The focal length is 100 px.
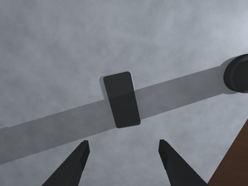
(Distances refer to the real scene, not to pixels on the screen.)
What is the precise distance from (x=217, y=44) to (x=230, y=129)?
236 millimetres

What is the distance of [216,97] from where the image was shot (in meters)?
0.267

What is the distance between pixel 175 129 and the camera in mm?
297

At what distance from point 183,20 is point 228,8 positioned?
91mm

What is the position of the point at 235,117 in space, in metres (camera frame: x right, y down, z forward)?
(0.300, 0.066, 0.279)

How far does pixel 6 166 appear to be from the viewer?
370mm

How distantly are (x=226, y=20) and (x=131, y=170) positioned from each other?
47.5cm

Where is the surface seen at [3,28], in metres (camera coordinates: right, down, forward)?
(-0.292, -0.156, 0.250)

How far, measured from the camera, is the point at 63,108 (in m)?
0.297

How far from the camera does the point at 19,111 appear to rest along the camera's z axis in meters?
0.308

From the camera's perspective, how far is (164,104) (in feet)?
0.915

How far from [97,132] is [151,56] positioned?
0.261 meters

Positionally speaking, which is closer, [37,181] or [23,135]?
[23,135]

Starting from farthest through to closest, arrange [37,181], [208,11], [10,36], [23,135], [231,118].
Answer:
[37,181], [23,135], [231,118], [10,36], [208,11]

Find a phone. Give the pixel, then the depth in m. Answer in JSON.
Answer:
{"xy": [122, 99], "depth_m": 0.273}

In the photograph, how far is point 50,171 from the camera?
1.196 feet

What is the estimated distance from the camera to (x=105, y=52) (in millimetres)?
252

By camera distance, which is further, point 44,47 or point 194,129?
point 194,129
